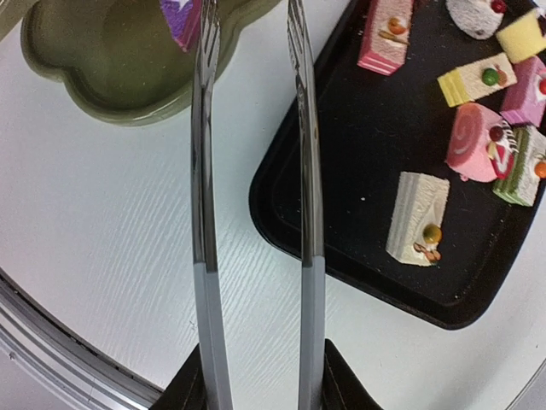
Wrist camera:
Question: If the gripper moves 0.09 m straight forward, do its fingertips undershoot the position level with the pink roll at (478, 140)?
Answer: Yes.

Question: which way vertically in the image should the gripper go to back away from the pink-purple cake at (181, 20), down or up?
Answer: Down.

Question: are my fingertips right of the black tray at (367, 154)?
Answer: No.

